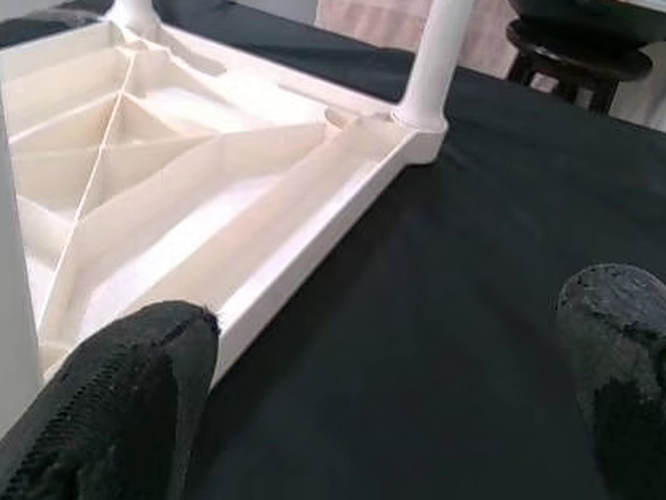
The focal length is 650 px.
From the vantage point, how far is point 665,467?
2.84 inches

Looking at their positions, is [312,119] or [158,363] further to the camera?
[312,119]

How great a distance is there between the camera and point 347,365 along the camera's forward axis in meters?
0.385

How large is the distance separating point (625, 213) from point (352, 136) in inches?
10.58

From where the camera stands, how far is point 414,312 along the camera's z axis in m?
0.435

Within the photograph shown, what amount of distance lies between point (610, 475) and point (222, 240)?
0.325 m

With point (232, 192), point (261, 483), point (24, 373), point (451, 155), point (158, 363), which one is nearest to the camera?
point (158, 363)

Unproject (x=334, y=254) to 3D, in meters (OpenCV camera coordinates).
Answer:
(0.001, 0.003, 0.458)

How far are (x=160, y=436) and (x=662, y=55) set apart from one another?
4.123 ft

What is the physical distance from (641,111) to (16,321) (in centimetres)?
119.4

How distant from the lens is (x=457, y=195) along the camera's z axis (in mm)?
569

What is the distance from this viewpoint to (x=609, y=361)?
0.274 feet

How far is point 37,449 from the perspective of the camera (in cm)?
6.3

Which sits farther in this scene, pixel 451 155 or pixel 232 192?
pixel 451 155

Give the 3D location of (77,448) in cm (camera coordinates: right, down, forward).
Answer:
(-2.6, 2.0, 6.5)

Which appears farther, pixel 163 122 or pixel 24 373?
pixel 163 122

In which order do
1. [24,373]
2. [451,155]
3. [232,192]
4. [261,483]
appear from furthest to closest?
[451,155]
[232,192]
[261,483]
[24,373]

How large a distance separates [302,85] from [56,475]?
0.530m

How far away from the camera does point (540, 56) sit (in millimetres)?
1075

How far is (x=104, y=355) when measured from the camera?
7.7 cm

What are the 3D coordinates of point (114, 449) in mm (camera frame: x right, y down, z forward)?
(-23, 21, 69)

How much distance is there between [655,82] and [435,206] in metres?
0.781

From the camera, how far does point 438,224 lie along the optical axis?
526mm
